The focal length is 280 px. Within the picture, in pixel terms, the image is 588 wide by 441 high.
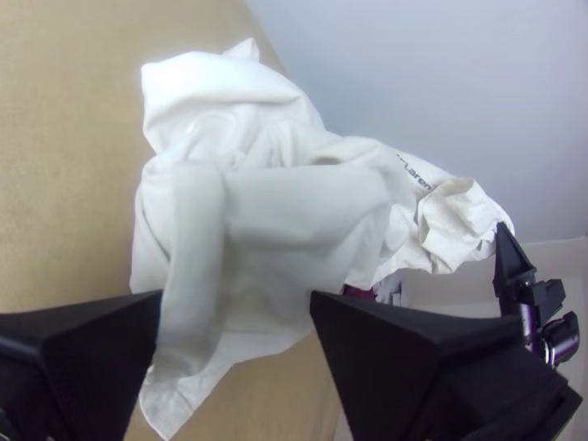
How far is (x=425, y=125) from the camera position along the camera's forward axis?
22.58 inches

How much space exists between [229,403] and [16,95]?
0.274 m

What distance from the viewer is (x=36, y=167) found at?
8.4 centimetres

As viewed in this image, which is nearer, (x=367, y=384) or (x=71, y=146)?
(x=367, y=384)

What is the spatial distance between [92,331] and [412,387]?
0.076 metres

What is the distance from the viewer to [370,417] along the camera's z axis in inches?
2.62

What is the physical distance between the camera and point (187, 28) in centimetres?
18.5

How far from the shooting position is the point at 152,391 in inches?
4.86

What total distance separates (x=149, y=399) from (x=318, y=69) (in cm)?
56.5

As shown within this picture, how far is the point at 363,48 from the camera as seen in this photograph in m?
0.442

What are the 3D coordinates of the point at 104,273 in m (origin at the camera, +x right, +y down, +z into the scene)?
(-0.095, 0.027, 0.118)

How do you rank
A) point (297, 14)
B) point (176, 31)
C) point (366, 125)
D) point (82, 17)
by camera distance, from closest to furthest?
point (82, 17) → point (176, 31) → point (297, 14) → point (366, 125)

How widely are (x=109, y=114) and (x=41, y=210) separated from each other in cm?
6.7

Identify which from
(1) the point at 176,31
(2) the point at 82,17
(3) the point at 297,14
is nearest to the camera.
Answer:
(2) the point at 82,17

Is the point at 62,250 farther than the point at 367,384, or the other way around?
the point at 62,250

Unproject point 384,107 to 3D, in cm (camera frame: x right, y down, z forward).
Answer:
(20.3, -24.0, 55.5)

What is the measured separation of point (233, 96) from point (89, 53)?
0.090 metres

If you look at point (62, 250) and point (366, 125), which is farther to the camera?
point (366, 125)

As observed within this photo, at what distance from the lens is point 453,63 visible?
1.382 feet

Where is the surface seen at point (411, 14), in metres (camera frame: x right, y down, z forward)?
(0.224, -0.348, 0.359)

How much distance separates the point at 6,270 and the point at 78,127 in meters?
0.079

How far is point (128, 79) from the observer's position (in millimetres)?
134

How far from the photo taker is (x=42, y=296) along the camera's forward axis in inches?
3.27
